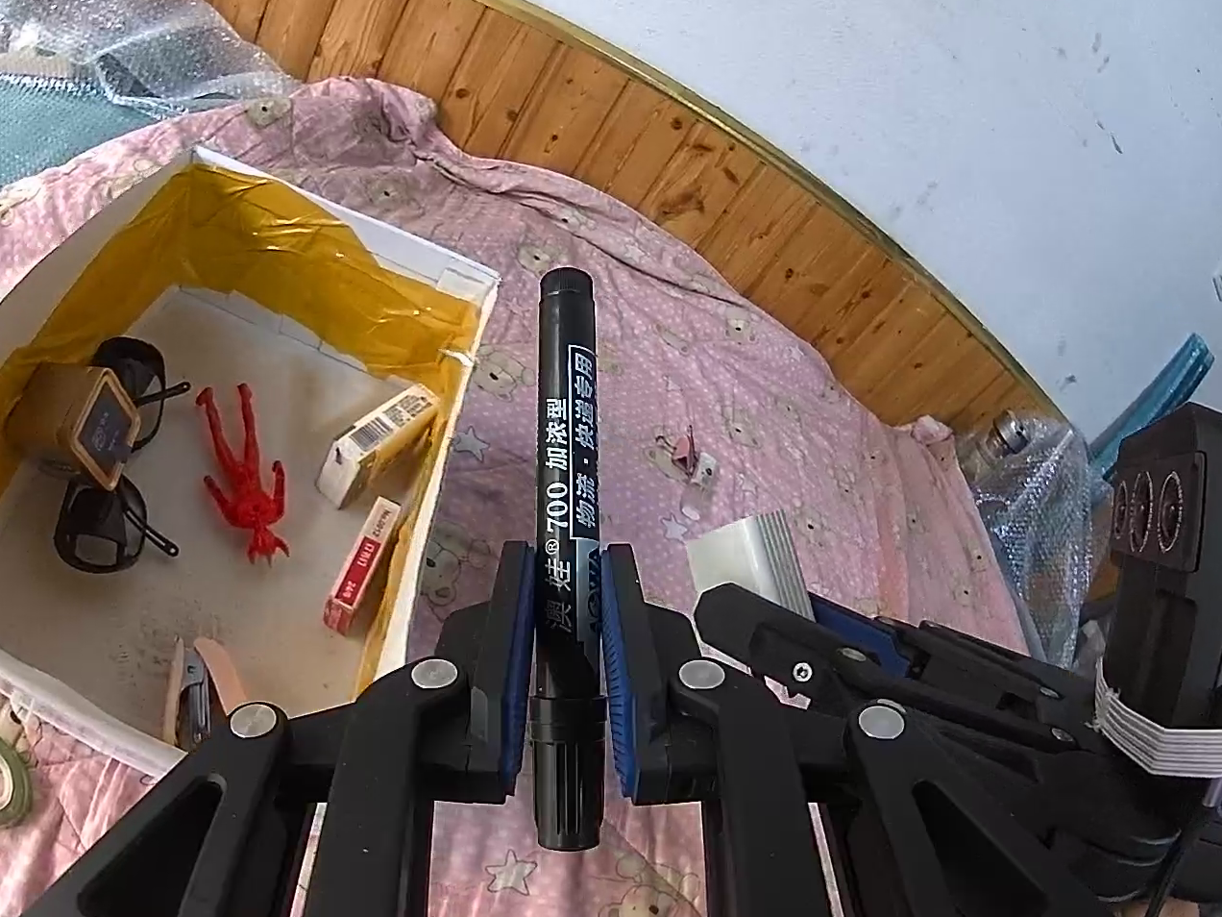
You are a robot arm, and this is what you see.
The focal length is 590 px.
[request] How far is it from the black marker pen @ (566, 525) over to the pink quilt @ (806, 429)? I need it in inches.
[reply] 25.5 inches
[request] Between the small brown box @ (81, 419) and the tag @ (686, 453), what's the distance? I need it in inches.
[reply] 18.3 inches
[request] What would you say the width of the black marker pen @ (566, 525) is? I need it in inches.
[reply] 0.5 inches
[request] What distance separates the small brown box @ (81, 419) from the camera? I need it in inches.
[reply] 8.0 inches
